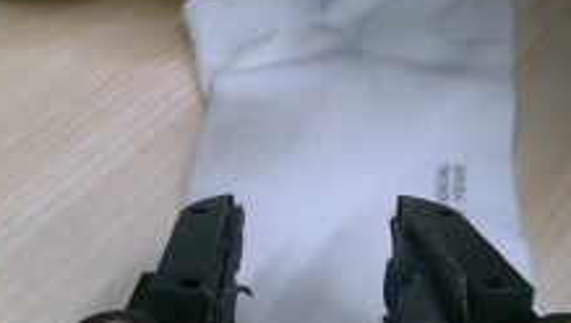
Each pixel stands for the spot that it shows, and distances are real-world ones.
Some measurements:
The point at (473, 316) lies at a distance from the point at (295, 16) of about 114 mm.
Judging by eye, the point at (499, 259) is 79 mm from the camera.
Judging by eye, the point at (183, 24) is 158 mm from the camera.
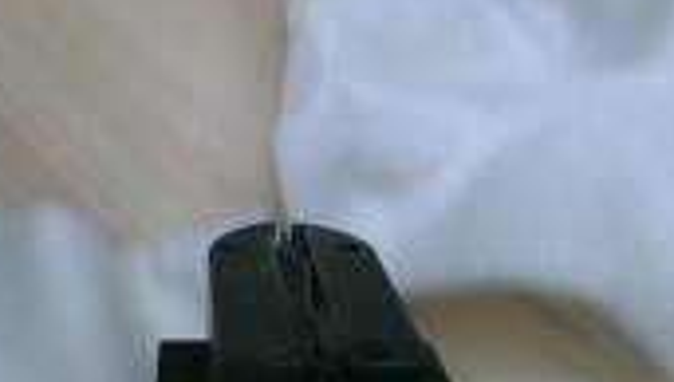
The point at (400, 100) lies at a distance from the point at (494, 13) of about 29 mm.
Judging by eye, the point at (400, 139) is 141 mm from the camera.
Judging by eye, the point at (585, 309) is 142 mm from the camera.
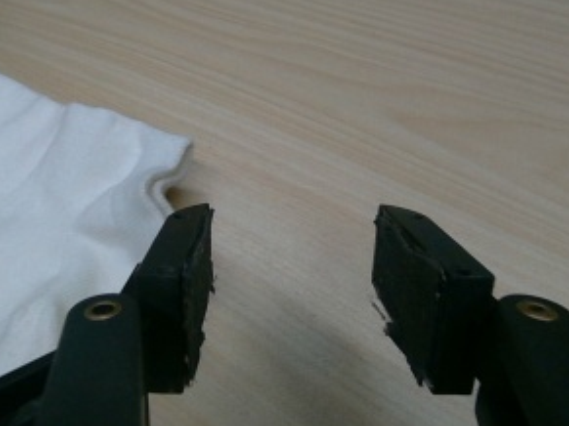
The point at (169, 49) lies at a distance from the point at (40, 38) of about 74 mm.
Judging by eye, the point at (186, 339) is 71 mm from the camera.
Judging by eye, the point at (395, 85) is 192 mm from the camera.
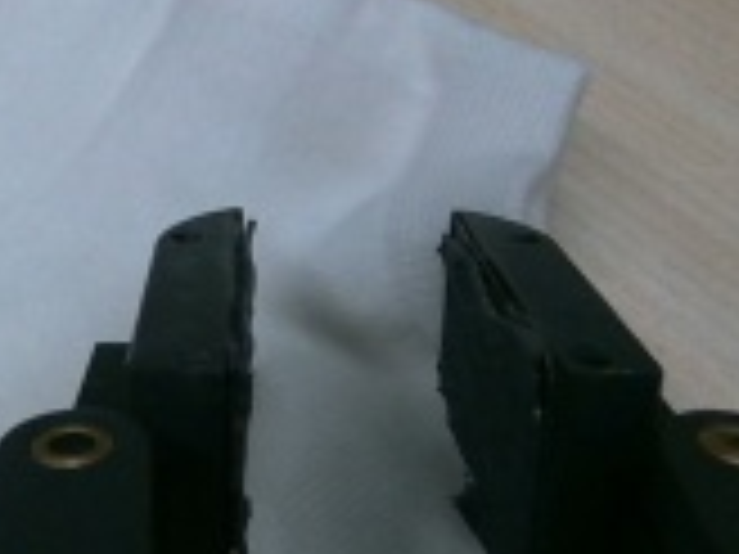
The point at (565, 240) lies at a distance from the point at (561, 110) of about 17 mm.
Judging by eye, the point at (461, 168) is 115 mm from the camera.
Judging by eye, the point at (214, 331) is 75 mm from the camera.
